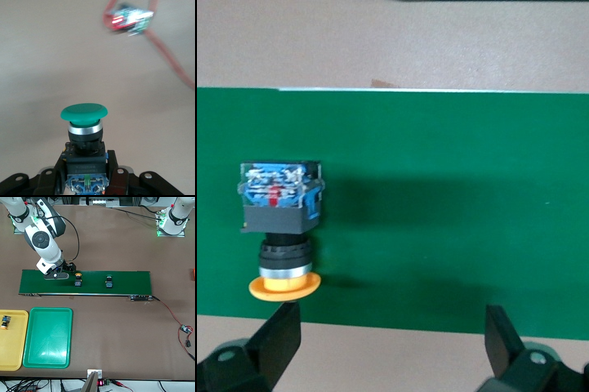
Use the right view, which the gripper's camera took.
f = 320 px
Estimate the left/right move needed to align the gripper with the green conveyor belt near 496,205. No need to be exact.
6 cm right.
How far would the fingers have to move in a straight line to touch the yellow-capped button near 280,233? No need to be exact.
Approx. 7 cm.
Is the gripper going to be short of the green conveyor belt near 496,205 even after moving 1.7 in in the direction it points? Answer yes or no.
No.
